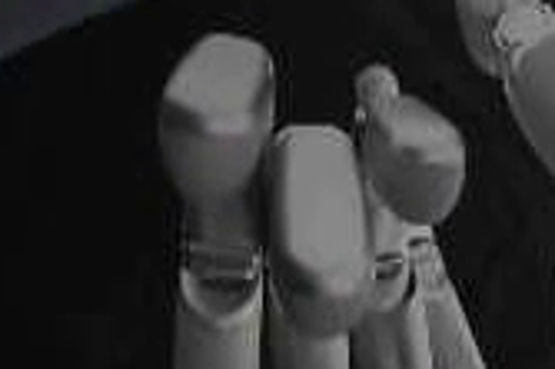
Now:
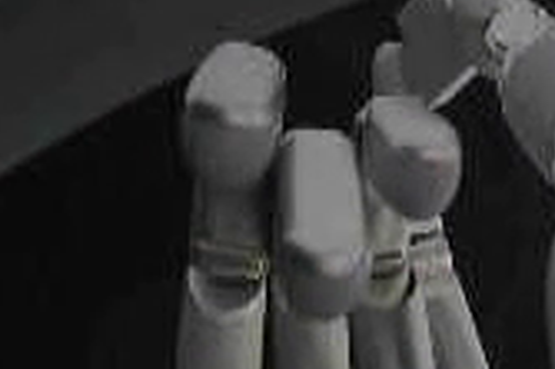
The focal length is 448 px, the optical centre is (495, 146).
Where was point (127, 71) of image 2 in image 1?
out of view
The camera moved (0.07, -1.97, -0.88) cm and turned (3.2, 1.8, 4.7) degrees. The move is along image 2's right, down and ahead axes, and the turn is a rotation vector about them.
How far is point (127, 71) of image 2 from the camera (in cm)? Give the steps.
Match in image 1: out of view, so can't triangulate
Estimated depth ≈ 19.3 cm
